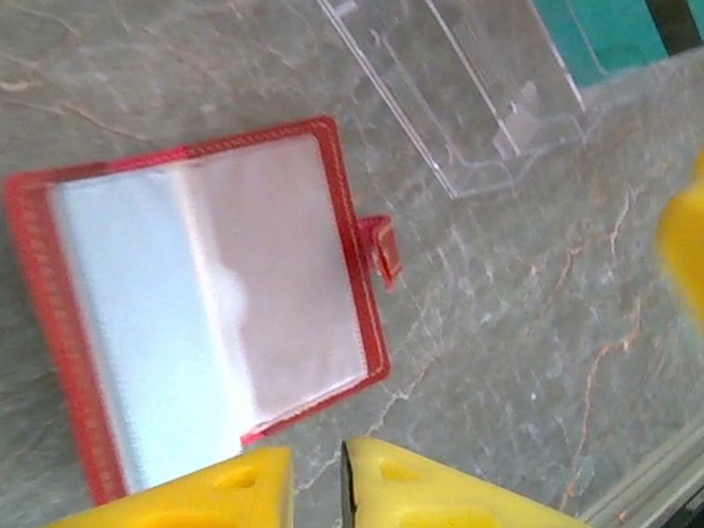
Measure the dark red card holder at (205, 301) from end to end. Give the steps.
Actual size ≈ 10.0 cm
Endpoints: (176, 149), (264, 435)
Size in pixels = sqrt((264 - 176)^2 + (435 - 149)^2) = 299 px
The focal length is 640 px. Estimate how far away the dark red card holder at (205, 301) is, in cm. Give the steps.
Depth = focal length * actual size / size in pixels = 640 * 10.0 / 299 = 21.4 cm
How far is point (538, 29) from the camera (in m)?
0.258
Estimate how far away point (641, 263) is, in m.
0.394
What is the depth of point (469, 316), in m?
0.293
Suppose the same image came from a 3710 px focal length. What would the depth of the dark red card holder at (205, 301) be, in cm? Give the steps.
Depth = focal length * actual size / size in pixels = 3710 * 10.0 / 299 = 124.1 cm
